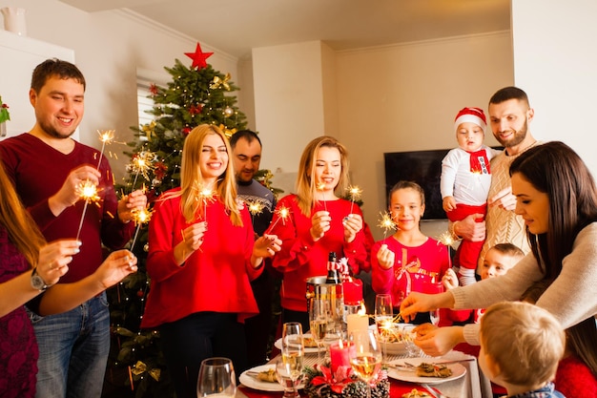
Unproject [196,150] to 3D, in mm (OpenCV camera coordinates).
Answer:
(-501, -240, 2678)

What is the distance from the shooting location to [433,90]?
7.02 metres

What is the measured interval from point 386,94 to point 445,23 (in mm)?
1254

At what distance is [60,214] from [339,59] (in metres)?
5.66

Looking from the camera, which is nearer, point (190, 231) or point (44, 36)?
point (190, 231)

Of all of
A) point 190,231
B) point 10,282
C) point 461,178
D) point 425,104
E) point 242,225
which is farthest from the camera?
point 425,104

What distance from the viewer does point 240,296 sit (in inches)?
104

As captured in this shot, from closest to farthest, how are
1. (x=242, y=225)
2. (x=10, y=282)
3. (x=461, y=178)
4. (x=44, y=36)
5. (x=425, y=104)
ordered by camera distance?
(x=10, y=282)
(x=242, y=225)
(x=461, y=178)
(x=44, y=36)
(x=425, y=104)

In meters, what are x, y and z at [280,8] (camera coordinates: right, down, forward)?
(-0.18, -1.93, 5.48)

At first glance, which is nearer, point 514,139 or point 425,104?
point 514,139

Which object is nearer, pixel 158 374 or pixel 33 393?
pixel 33 393

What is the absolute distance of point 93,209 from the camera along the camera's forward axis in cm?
258

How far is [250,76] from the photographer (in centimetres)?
763

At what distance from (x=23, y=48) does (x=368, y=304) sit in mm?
3062

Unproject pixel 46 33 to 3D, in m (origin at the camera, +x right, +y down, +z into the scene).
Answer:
(-2.05, -1.34, 4.41)

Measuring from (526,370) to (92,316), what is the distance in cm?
185

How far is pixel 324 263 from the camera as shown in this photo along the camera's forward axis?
118 inches

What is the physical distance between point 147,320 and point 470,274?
2003 mm

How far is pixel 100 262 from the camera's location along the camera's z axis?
255 cm

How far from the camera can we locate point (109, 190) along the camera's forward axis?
2.66 metres

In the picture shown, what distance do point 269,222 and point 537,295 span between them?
2.03m

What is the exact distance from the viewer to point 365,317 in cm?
195

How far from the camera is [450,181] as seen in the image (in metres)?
3.63
